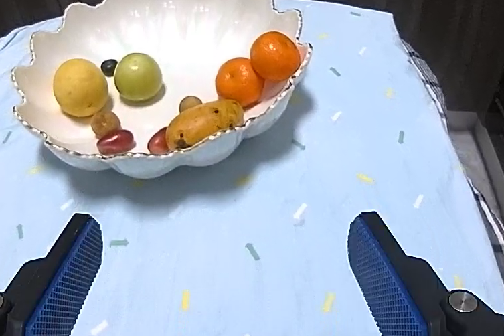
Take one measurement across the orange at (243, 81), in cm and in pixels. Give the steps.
Physical span ≈ 4.4 cm
Opposite edges: (218, 71), (262, 89)
Span in pixels = √((262 − 218)² + (89 − 71)²) = 48 px
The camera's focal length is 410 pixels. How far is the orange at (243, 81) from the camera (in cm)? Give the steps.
Depth = focal length × physical span ÷ span in pixels = 410 × 4.4 ÷ 48 = 37.6 cm
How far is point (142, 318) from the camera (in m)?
0.25
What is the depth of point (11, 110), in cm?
41.9
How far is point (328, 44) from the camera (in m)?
0.47
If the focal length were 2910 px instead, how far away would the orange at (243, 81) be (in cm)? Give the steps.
Depth = focal length × physical span ÷ span in pixels = 2910 × 4.4 ÷ 48 = 266.8 cm
